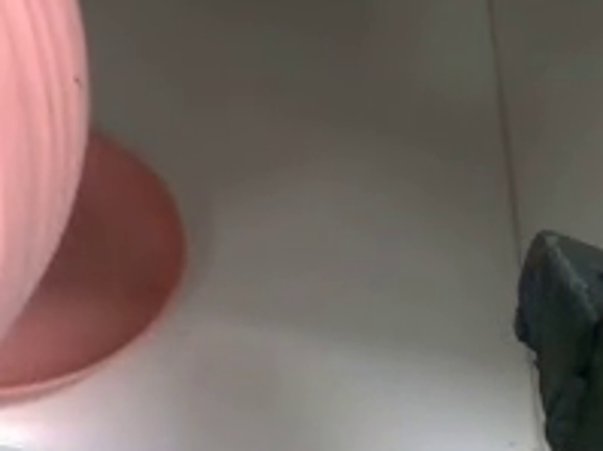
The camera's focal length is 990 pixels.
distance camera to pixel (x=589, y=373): 114 mm
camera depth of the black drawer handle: not visible
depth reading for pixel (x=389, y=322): 417 mm
